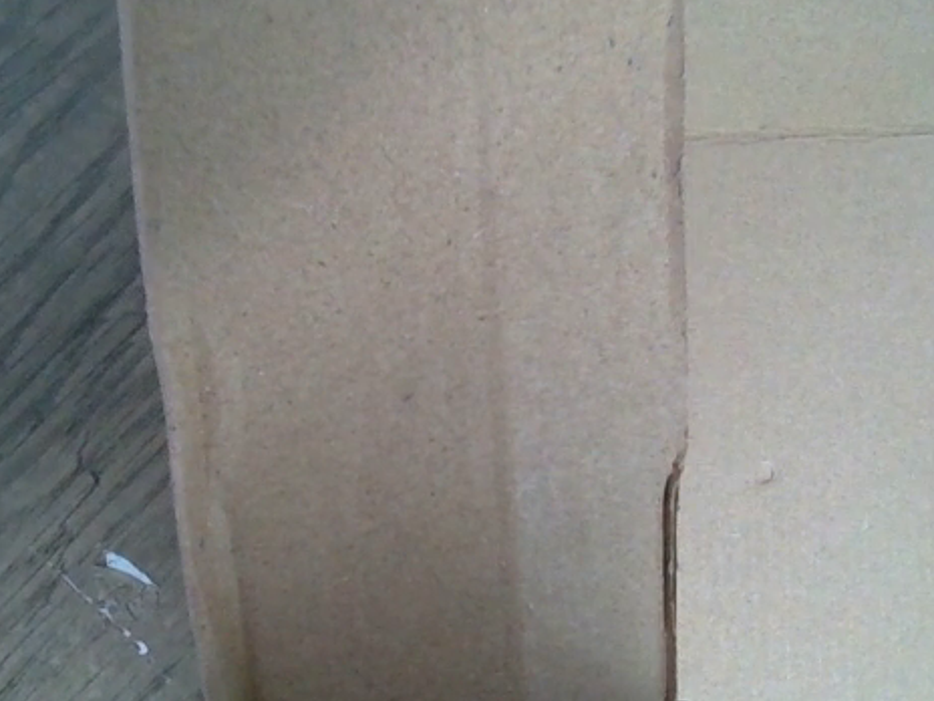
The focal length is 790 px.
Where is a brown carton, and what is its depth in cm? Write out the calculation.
Position in the image: (407, 178)
Edges: (172, 458), (681, 450)
Span in the image = √((681 − 172)² + (458 − 450)²) = 509 px
True span ≈ 4.4 cm
Distance = focal length × true span / span in the image = 790 × 4.4 / 509 = 6.8 cm
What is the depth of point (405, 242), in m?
0.07
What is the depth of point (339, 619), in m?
0.07
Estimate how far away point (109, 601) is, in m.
0.17
